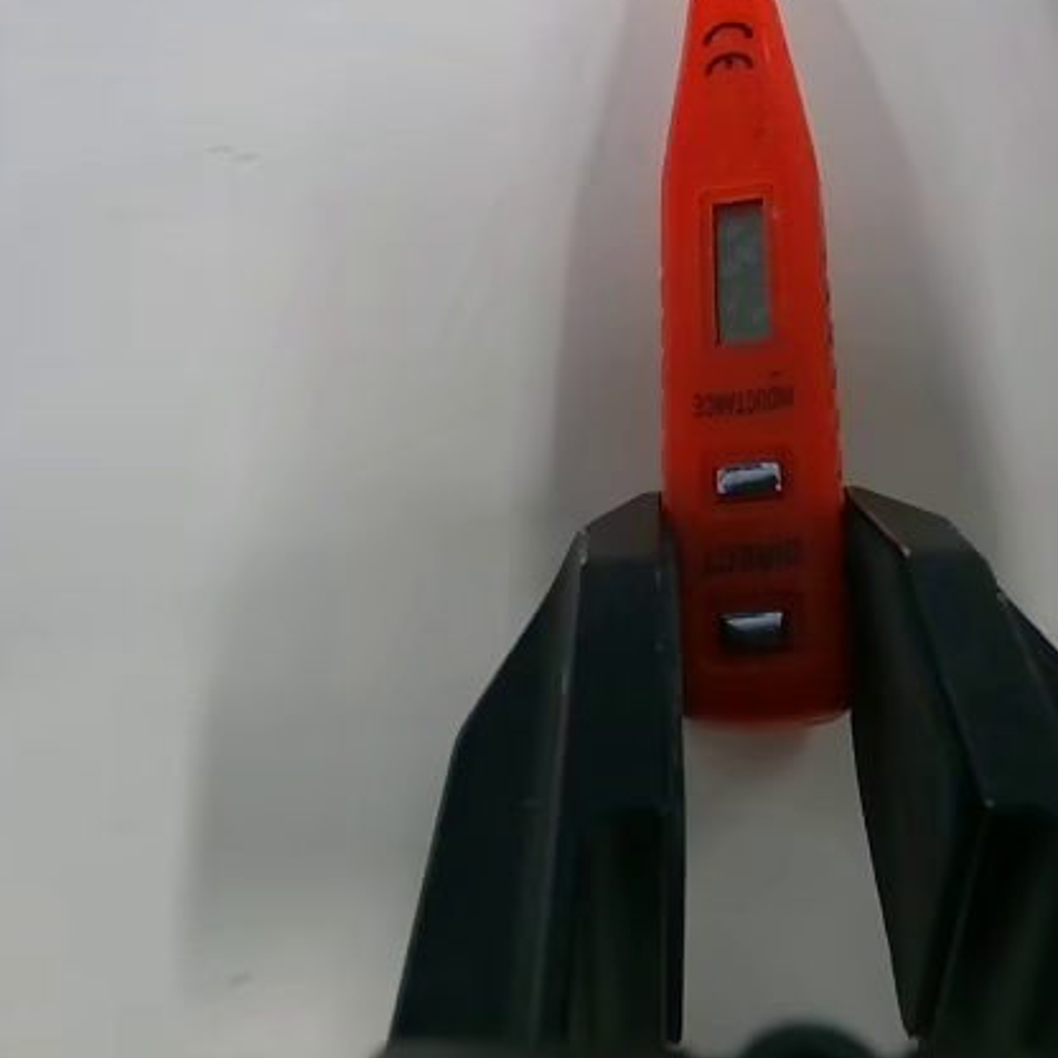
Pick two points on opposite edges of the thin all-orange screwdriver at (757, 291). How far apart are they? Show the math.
True size ~ 1.6 cm
Edges: (661, 296), (826, 289)
Size in pixels = sqrt((826 - 661)**2 + (296 - 289)**2) = 165 px
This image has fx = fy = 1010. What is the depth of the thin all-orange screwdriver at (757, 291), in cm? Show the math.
Distance from the camera = focal length * true size / size in pixels = 1010 * 1.6 / 165 = 9.8 cm
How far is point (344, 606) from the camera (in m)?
0.105
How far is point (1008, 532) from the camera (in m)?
0.104
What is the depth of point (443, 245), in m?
0.118
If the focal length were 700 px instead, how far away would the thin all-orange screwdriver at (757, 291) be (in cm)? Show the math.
Distance from the camera = focal length * true size / size in pixels = 700 * 1.6 / 165 = 6.8 cm
